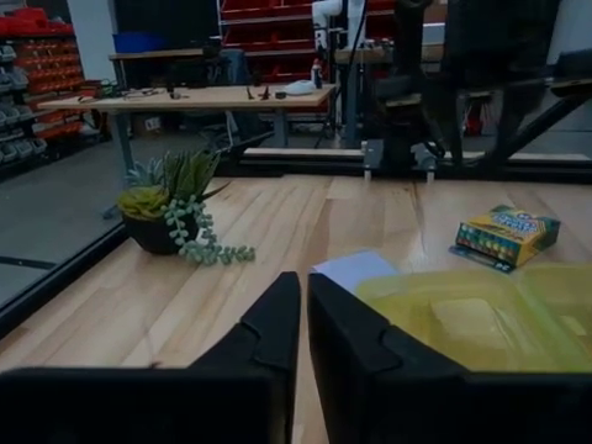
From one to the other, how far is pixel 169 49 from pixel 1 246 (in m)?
2.175

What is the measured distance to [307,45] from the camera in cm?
353.6

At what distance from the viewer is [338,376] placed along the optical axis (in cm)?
7.8

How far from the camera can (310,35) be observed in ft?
11.643

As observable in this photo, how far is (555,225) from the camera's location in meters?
0.487

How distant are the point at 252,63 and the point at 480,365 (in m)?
3.631

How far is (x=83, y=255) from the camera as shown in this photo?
471 mm

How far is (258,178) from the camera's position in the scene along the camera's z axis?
76.0 centimetres

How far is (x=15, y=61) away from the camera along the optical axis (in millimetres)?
3327

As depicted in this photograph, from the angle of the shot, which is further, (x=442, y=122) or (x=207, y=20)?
(x=207, y=20)

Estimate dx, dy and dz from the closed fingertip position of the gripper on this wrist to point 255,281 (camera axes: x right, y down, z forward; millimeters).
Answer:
(-48, 45, 326)

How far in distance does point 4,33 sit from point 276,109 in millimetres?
2764

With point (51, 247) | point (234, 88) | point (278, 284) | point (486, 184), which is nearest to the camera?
point (278, 284)

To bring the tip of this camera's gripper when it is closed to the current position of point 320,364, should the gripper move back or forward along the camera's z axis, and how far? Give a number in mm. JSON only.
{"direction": "back", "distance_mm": 18}

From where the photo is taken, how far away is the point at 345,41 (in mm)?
2595

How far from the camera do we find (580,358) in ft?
1.020

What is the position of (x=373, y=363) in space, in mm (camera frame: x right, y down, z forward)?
(12, 22, 62)

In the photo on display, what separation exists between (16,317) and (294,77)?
11.451 ft

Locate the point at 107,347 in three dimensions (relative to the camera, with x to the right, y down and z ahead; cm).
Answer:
(-16.8, 11.2, 34.4)

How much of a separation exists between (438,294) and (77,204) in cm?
297.6

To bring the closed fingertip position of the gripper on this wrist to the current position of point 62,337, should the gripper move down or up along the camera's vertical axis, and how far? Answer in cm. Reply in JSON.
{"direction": "down", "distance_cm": 8.8}

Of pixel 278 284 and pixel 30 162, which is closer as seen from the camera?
pixel 278 284

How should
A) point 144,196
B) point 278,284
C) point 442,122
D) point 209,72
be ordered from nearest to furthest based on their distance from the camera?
point 278,284
point 442,122
point 144,196
point 209,72

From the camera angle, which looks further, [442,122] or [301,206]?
[301,206]

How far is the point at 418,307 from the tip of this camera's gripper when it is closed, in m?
0.300

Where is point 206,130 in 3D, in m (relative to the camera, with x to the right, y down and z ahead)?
(-0.824, -0.843, 3.637)

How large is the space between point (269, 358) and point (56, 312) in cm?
41.6
